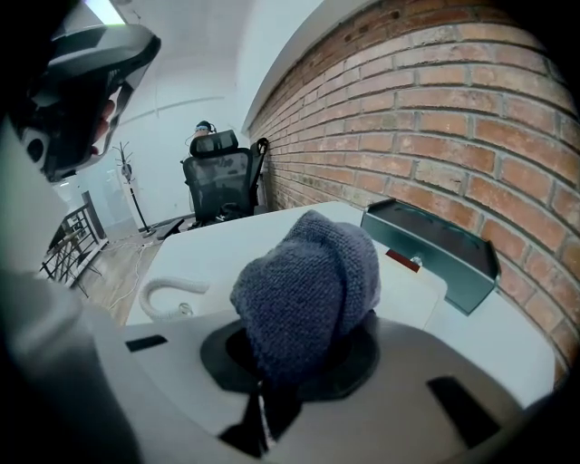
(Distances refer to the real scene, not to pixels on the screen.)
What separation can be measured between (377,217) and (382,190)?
0.187m

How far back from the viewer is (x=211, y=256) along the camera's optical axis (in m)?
0.250

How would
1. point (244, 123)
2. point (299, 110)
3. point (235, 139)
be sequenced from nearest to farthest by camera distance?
point (299, 110) < point (235, 139) < point (244, 123)

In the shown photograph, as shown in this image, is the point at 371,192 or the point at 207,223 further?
the point at 207,223

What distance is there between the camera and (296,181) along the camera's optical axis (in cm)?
84.0

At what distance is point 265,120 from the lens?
111.3cm

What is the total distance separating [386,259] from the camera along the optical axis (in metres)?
0.127

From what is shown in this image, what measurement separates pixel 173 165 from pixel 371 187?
3016 millimetres

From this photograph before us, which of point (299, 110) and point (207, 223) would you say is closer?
point (299, 110)

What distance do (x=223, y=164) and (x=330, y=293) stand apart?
1.098 metres

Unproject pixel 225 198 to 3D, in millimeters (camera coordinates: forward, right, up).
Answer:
(938, -500, 238)

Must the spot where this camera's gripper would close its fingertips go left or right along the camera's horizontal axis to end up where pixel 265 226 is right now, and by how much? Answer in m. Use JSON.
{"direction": "left", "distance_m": 0.064}

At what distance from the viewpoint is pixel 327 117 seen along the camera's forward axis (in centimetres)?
44.6

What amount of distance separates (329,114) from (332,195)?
0.332 metres

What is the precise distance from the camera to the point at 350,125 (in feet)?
1.218

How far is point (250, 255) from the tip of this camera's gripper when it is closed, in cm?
16.4

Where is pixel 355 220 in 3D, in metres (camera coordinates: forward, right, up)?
(0.374, 0.181, 0.030)

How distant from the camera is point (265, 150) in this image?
49.11 inches

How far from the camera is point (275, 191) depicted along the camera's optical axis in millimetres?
1305

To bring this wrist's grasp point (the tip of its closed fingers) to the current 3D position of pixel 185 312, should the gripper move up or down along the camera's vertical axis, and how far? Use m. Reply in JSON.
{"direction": "down", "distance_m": 0.044}

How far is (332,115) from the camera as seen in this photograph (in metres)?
0.424

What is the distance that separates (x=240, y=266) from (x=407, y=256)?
0.279 m

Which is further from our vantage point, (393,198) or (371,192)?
(371,192)

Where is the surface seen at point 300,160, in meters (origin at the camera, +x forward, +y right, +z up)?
(0.737, 0.044, 0.406)

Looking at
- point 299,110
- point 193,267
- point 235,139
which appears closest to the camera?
point 193,267

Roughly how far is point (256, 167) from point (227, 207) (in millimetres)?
475

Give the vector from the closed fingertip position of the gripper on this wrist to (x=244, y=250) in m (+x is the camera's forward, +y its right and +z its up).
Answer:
(0.160, -0.091, 0.014)
